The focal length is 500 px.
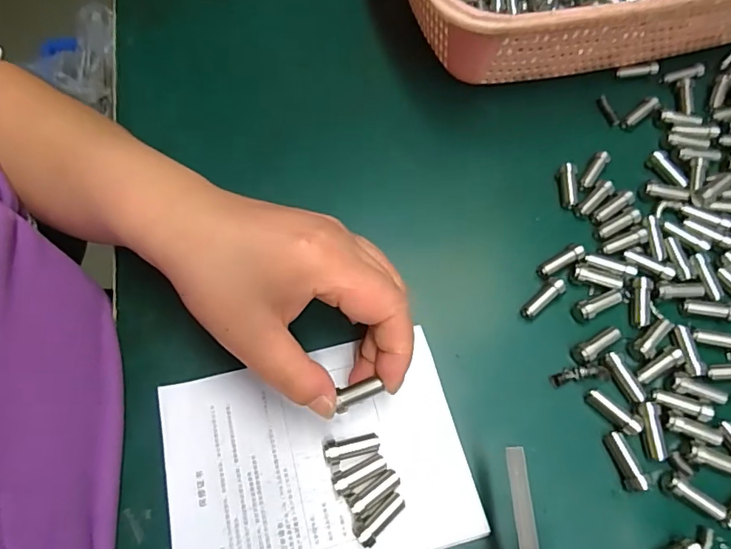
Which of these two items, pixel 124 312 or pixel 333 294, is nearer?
pixel 333 294

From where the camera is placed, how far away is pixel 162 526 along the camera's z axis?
227 mm

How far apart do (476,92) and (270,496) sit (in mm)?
276

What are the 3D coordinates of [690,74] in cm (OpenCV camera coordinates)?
(22.0, -13.5, 34.4)

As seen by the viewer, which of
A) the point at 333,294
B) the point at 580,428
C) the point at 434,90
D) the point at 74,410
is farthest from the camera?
the point at 434,90

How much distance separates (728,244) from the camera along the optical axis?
289 millimetres

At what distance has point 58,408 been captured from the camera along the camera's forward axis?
21.7 cm

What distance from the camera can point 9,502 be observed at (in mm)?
185

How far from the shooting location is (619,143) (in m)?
0.328

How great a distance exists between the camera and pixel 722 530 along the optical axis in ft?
0.779

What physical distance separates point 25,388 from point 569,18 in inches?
12.60

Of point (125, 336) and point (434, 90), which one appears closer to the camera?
point (125, 336)

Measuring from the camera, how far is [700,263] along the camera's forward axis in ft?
0.929

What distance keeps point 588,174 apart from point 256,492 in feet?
0.847

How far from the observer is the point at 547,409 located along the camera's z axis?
25.8cm

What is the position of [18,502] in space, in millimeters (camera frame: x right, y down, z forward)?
(-134, 88, 188)

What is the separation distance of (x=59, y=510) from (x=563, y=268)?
269 mm

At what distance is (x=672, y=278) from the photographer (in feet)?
0.917

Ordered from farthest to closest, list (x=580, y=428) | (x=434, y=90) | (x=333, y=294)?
(x=434, y=90)
(x=580, y=428)
(x=333, y=294)

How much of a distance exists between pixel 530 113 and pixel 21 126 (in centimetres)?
29.8

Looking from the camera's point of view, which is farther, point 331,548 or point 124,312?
point 124,312

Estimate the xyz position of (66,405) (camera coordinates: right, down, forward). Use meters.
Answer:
(-0.135, 0.059, 0.221)

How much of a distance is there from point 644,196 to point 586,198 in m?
0.038
